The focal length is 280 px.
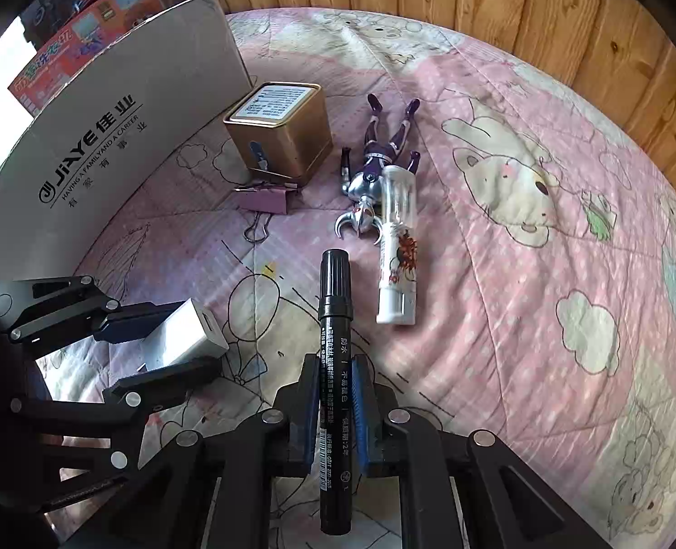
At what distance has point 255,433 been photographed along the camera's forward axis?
67 millimetres

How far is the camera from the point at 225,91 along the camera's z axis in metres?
0.199

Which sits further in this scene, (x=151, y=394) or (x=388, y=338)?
(x=388, y=338)

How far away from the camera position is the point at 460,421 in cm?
10.7

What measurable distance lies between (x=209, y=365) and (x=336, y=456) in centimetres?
7.1

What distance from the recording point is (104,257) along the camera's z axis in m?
0.170

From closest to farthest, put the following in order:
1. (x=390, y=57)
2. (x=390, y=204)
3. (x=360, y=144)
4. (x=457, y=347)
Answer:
(x=457, y=347), (x=390, y=204), (x=360, y=144), (x=390, y=57)

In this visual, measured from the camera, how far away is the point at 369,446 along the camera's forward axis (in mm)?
68

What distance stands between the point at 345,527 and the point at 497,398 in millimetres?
92

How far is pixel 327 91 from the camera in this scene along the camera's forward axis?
0.205 metres

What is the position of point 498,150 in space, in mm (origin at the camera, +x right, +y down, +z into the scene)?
(115, -91, 163)

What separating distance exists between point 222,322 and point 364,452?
0.334 ft

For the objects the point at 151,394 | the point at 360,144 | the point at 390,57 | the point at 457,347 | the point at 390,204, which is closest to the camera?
the point at 151,394

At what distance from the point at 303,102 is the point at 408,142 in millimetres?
77

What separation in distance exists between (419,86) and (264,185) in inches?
6.46

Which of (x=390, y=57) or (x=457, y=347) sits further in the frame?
(x=390, y=57)

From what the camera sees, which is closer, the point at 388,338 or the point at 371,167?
the point at 388,338

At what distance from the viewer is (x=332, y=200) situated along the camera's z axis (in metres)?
0.159

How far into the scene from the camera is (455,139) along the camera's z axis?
170 mm

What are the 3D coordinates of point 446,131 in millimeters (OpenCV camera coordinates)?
(79, -104, 173)

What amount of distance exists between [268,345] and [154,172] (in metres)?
0.192

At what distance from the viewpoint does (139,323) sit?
0.376 feet

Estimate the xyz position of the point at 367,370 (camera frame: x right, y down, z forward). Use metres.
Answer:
(0.012, 0.038, 0.105)
